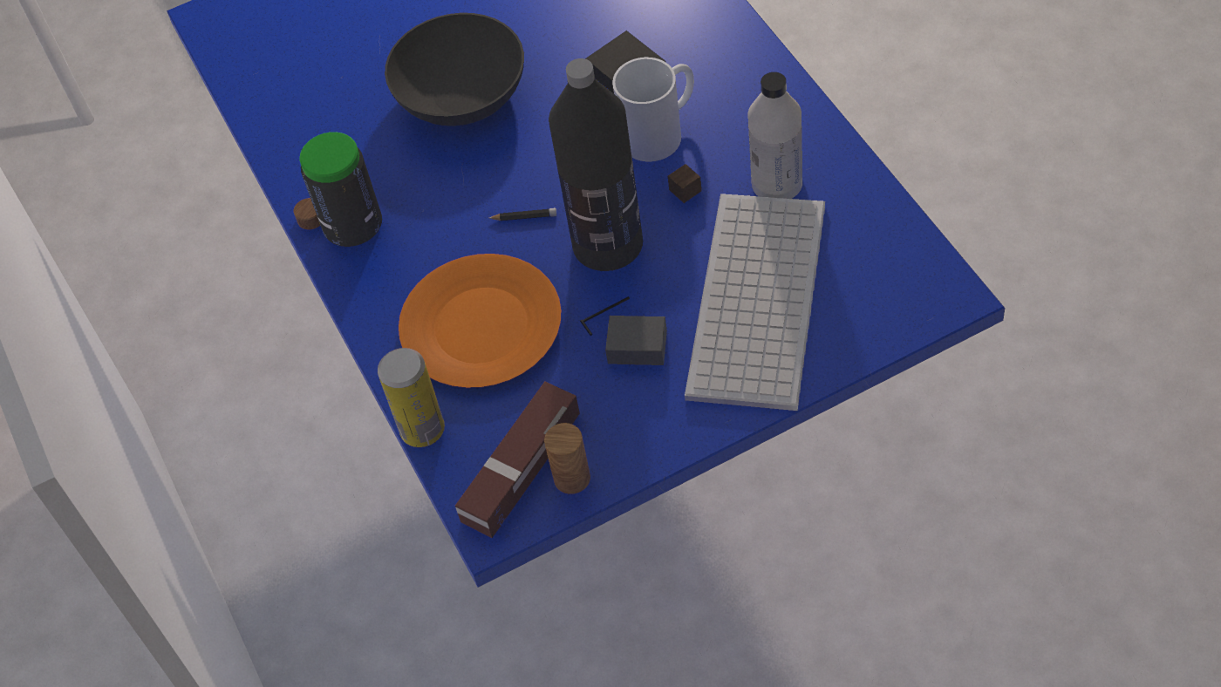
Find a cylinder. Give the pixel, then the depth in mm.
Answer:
[567,458], 1961 mm

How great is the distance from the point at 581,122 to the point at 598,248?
211mm

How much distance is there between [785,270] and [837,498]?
2.811ft

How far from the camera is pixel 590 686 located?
2777mm

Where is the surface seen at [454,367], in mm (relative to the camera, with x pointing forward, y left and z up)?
(2129, 184, -28)

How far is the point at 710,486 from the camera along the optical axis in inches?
116.49

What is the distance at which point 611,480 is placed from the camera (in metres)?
2.030

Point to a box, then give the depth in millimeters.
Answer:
(515, 460), 2011 millimeters

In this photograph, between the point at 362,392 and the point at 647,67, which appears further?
the point at 362,392

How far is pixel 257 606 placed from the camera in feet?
9.564

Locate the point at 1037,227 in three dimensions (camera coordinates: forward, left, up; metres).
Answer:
(3.196, -0.758, 0.207)

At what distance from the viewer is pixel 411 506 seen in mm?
2994

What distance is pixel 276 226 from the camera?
337.1 cm

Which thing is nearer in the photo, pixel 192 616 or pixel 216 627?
pixel 192 616

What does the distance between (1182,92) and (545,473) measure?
182.8 cm

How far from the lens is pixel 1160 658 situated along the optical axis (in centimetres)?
271.2

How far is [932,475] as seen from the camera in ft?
9.612

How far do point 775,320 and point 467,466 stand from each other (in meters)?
0.399

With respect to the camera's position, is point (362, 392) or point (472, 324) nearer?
point (472, 324)
